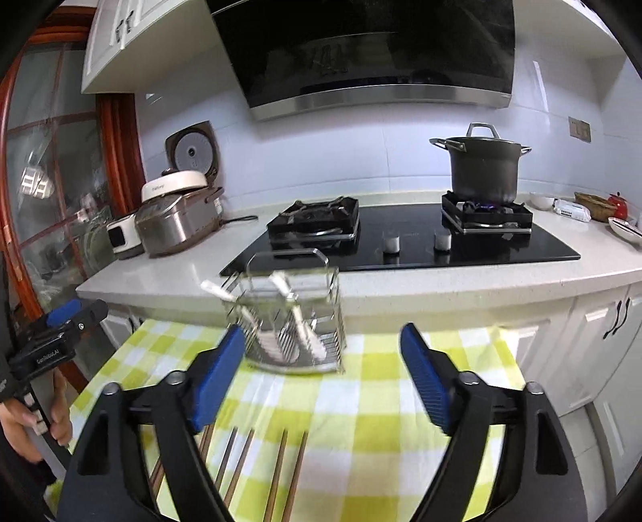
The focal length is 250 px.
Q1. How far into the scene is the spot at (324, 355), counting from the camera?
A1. Its depth is about 32.7 centimetres.

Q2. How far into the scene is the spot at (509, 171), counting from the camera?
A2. Its depth is about 42.4 centimetres.

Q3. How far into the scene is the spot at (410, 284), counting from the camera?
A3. Its depth is about 36.7 centimetres.

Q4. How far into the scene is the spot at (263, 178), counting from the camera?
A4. Its depth is about 92.5 centimetres.

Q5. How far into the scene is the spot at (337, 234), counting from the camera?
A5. Its depth is about 57.0 centimetres.

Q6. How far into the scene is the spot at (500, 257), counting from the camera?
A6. Its depth is about 38.4 centimetres.

